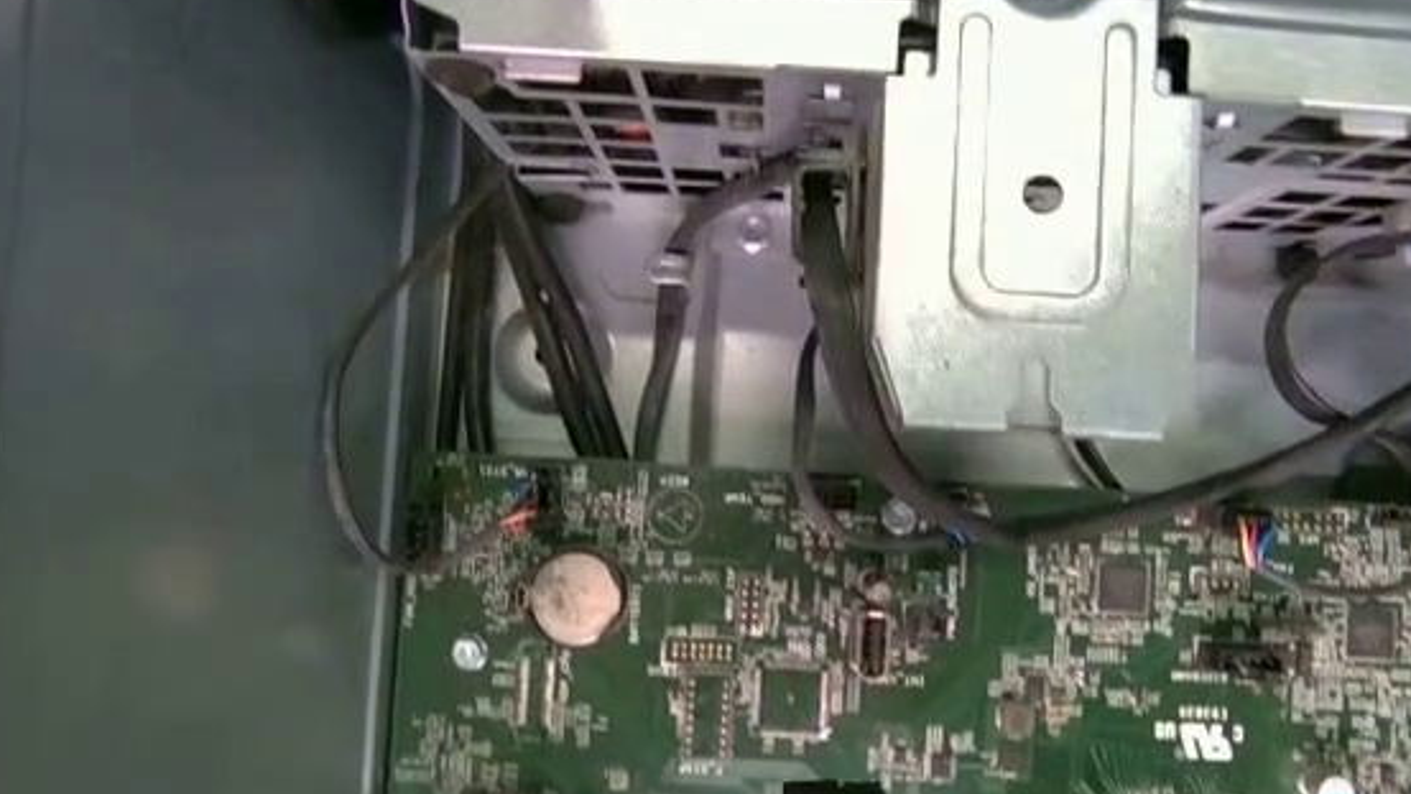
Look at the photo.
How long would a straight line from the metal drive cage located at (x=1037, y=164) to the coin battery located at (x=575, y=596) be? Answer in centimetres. 13.4cm
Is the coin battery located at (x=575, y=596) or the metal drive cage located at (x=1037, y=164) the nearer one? the metal drive cage
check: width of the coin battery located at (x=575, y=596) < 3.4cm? yep
